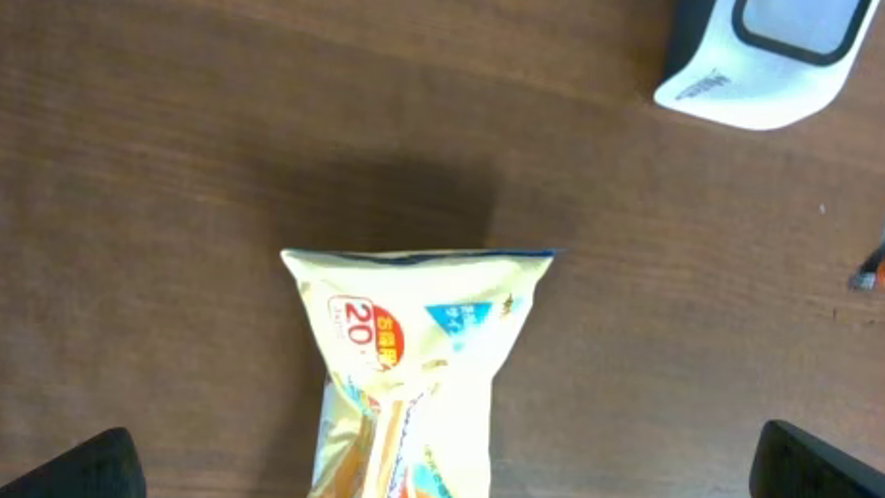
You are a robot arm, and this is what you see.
Q1. What direction, left or right, puts the gripper in line with the yellow snack bag at (418, 315)?
A1. Left

Q2. How far to go forward till I'm level with the yellow snack bag at (418, 315)? (in centimeters) A rough figure will do.
A2. 17 centimeters

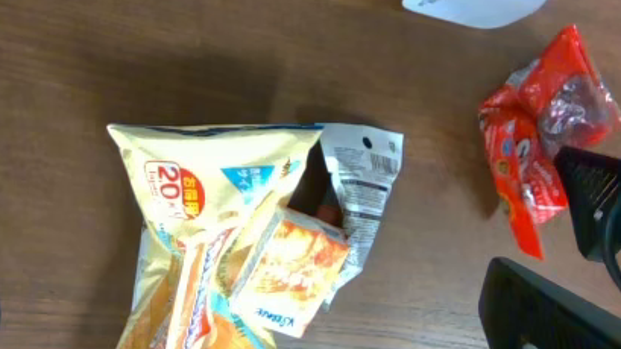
Q3. What direction, left or right, puts the gripper in line with the crinkled red packet at (550, 111)?
A3. Right

Q4. How far to go forward till I'm level with the yellow snack bag at (213, 175)? (in centimeters) A rough figure will do.
A4. 17 centimeters

